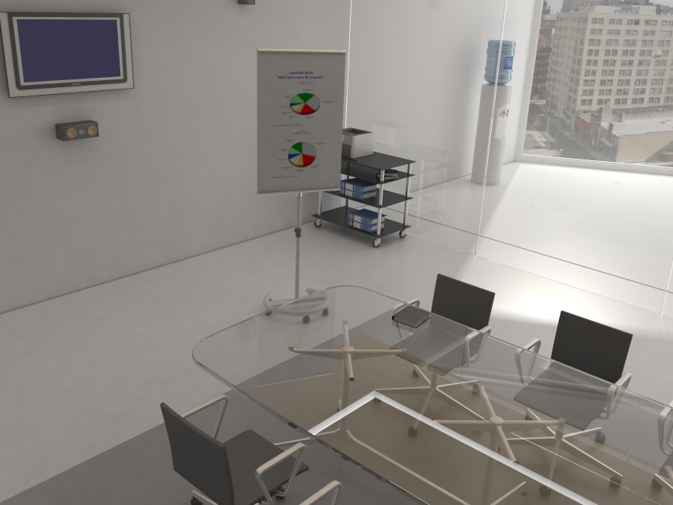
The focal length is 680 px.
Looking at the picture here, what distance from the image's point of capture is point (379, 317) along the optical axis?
158 inches

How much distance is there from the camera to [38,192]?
17.7 ft

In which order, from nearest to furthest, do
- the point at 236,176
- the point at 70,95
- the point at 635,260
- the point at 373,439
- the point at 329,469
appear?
the point at 373,439, the point at 329,469, the point at 70,95, the point at 635,260, the point at 236,176

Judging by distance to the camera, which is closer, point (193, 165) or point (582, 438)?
point (582, 438)

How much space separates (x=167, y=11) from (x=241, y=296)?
2482 millimetres

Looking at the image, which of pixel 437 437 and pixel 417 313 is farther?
pixel 417 313

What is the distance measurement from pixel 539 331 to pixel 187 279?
3083 millimetres

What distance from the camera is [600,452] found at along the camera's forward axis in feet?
9.45

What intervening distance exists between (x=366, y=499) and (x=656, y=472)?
148 centimetres

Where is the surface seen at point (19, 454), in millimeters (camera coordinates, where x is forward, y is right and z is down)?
(3867, -1760, 1122)

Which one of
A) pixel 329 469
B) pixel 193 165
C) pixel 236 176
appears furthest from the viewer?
pixel 236 176

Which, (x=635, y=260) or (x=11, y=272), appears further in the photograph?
(x=635, y=260)

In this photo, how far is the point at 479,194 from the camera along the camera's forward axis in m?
6.82

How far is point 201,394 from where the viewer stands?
448 centimetres

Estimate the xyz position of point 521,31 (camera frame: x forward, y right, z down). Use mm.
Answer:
(6103, 1670, -1990)

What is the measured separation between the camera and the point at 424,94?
6976 mm

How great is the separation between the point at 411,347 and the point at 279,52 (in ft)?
7.83

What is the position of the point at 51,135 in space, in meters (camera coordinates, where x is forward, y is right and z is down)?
(5.34, -2.20, -0.91)

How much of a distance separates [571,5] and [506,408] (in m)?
4.01

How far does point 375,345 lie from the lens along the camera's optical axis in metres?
3.69

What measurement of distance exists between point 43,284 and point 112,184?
98cm

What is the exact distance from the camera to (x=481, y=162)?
264 inches

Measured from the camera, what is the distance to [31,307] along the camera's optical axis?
5.56 m
